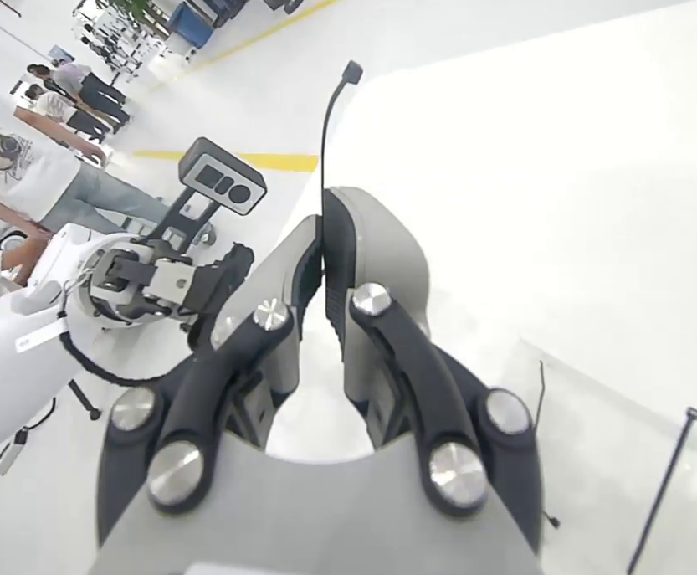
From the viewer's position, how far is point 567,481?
0.267m

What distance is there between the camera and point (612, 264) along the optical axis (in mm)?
289

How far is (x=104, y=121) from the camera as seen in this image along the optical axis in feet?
16.269

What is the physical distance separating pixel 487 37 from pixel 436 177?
1.472 metres

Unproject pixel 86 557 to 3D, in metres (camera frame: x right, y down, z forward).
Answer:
(-1.197, 1.180, 1.907)

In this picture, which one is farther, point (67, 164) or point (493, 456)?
point (67, 164)

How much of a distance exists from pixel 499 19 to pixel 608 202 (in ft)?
5.287

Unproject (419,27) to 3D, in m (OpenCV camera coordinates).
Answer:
(0.382, -1.374, 1.747)

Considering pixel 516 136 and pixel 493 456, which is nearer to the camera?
pixel 493 456

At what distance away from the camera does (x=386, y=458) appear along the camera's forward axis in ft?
0.230

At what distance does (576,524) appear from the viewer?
0.260 m

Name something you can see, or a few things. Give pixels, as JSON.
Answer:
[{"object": "black zip tie", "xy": [353, 73]}]

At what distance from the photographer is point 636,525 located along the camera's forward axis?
0.245m

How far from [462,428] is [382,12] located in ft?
8.586

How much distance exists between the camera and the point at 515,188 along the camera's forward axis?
355 millimetres

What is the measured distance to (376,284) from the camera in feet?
0.304

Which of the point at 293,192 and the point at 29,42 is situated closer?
the point at 293,192

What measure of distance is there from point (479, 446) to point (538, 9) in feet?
6.020
